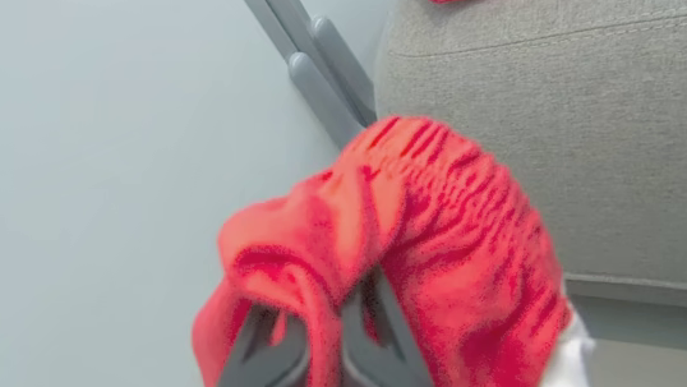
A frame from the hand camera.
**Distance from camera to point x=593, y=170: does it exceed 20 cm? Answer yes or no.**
Yes

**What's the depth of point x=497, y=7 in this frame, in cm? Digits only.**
43.1

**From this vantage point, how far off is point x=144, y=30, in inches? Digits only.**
23.0

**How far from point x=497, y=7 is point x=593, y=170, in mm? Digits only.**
127

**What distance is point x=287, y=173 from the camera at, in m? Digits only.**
0.746

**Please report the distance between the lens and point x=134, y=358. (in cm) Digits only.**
57.4

